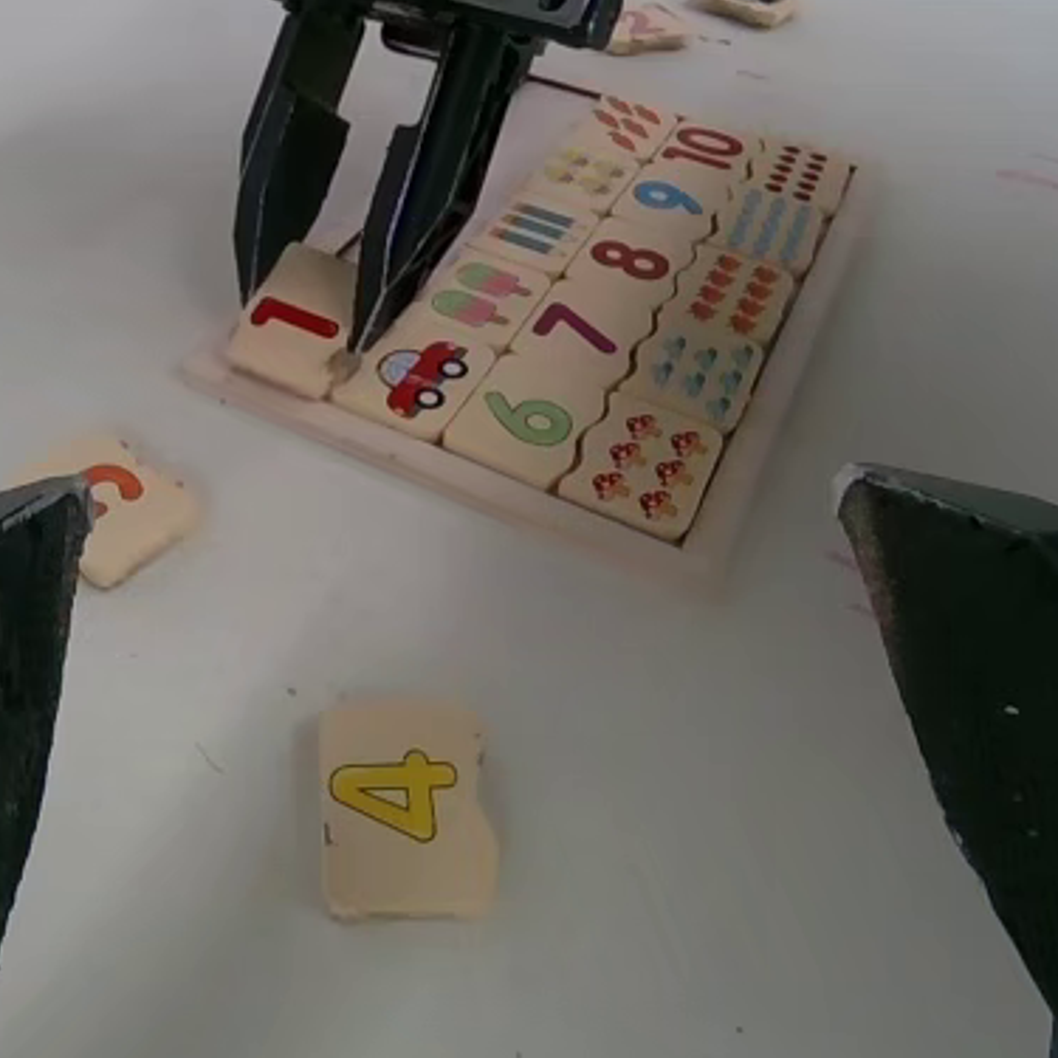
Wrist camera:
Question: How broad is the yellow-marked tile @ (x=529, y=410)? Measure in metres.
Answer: 0.026 m

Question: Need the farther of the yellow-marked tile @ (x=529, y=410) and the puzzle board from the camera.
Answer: the puzzle board

